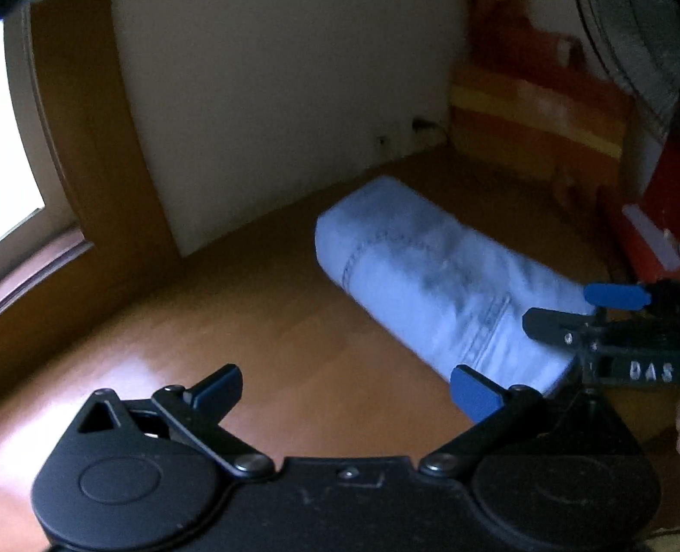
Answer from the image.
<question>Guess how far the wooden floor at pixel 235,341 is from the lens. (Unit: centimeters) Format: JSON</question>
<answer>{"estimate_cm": 27.6}</answer>
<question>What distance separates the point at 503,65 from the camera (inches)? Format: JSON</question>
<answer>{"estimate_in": 19.0}</answer>
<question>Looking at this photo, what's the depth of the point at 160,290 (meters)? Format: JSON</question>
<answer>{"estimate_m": 0.340}</answer>
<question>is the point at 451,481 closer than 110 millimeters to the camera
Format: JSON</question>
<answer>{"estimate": true}</answer>
